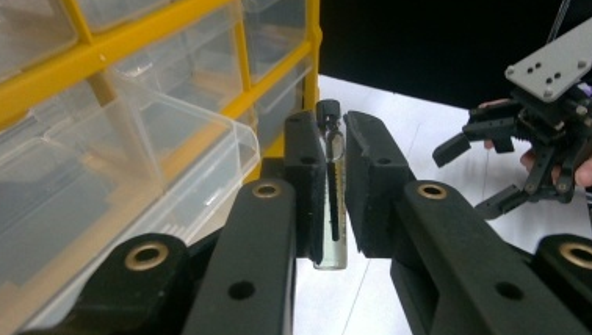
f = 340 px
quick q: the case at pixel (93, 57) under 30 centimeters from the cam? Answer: yes
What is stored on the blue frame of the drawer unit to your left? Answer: The frame of the drawer unit is yellow, not blue.
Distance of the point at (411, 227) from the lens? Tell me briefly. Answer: Close to 7.4 centimeters.
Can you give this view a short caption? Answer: Black gripper beside clear plastic drawers
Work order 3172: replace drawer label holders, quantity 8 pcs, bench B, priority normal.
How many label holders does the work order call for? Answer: The work order calls for 8 pcs.
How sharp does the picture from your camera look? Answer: Slightly soft and low resolution
